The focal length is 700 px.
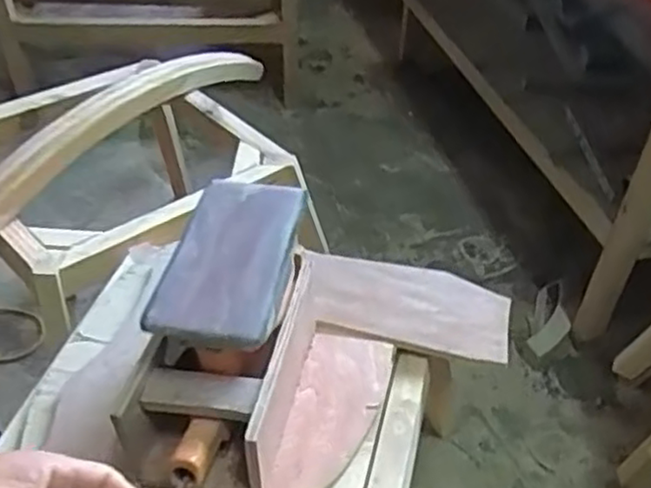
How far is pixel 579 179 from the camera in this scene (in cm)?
136.7

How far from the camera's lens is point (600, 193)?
1327mm

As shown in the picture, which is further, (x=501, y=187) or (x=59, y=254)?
(x=501, y=187)

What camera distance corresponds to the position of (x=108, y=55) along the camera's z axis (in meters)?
2.01

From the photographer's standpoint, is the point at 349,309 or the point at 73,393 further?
the point at 349,309

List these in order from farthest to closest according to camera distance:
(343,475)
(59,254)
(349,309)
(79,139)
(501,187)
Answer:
1. (501,187)
2. (79,139)
3. (59,254)
4. (349,309)
5. (343,475)

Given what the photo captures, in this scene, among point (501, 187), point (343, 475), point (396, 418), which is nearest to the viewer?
point (343, 475)

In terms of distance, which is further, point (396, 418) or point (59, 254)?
point (59, 254)

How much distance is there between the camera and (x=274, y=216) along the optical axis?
0.74 metres

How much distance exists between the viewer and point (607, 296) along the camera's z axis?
1.30 meters

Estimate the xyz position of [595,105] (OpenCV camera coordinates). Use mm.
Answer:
(600, -305, 1515)

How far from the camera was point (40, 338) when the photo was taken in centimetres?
141.8

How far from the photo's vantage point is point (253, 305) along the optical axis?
634 mm

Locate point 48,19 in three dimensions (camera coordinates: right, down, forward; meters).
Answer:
(-0.670, -0.543, 1.869)

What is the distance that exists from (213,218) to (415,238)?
3.307 ft

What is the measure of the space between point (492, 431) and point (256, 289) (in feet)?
2.49

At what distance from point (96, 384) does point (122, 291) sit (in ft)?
0.57

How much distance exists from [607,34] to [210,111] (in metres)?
0.95

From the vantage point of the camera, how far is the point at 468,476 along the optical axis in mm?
1174

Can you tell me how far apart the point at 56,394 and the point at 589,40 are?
4.666ft

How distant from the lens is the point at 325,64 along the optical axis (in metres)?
2.44

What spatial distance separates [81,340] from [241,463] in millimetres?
277

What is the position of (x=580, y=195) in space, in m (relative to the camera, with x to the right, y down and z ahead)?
(0.517, -0.097, 1.374)
